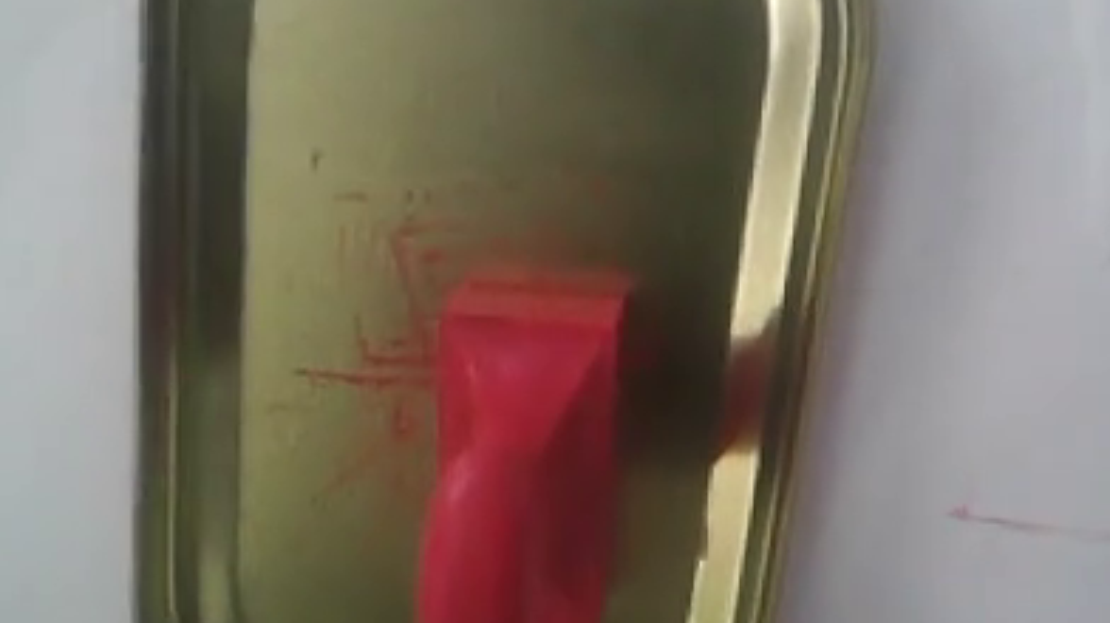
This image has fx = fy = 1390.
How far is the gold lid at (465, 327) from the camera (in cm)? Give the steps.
Physical size: about 9.1 cm
Opposite edges: (140, 322), (814, 333)
Apparent size = sqrt((814 - 140)^2 + (333 - 322)^2) = 674 px
Depth = focal length * physical size / apparent size = 1390 * 9.1 / 674 = 18.8 cm
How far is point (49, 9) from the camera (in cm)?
18.6
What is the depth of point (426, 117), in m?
0.179
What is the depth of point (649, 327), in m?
0.181
